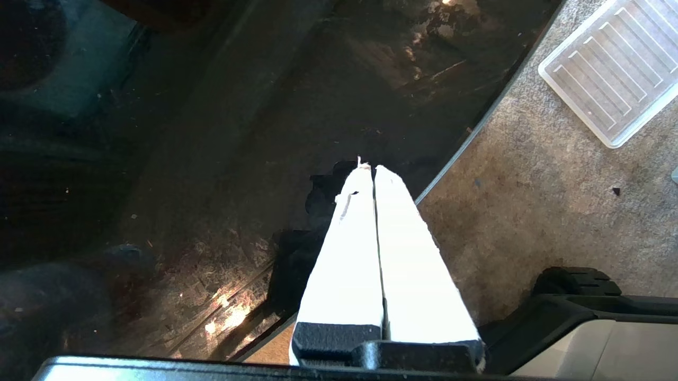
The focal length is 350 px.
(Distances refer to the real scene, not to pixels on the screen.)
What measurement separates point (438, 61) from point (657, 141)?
65.0 cm

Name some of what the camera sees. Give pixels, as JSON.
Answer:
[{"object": "dark desk", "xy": [186, 132]}]

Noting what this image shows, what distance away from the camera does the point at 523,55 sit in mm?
131

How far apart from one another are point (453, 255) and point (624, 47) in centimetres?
44.1

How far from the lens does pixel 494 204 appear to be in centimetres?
57.3

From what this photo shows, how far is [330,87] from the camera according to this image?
0.134 metres

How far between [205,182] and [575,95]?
2.074 feet

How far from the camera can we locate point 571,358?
32.2 centimetres

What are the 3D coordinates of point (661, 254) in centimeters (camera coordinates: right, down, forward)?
(54.1, 9.5, 56.7)

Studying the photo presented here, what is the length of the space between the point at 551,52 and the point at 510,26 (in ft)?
1.779

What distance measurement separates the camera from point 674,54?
0.552 m

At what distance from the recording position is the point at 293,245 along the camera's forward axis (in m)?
0.136

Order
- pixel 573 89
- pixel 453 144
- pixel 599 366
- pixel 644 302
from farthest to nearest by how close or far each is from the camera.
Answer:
pixel 573 89, pixel 644 302, pixel 599 366, pixel 453 144

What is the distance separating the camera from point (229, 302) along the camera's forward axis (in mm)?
138

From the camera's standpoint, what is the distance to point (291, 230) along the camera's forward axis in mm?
136

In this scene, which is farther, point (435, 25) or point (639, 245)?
point (639, 245)

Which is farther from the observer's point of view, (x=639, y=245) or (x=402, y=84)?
(x=639, y=245)

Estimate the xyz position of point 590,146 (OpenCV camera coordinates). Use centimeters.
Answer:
(42.0, -8.5, 56.4)
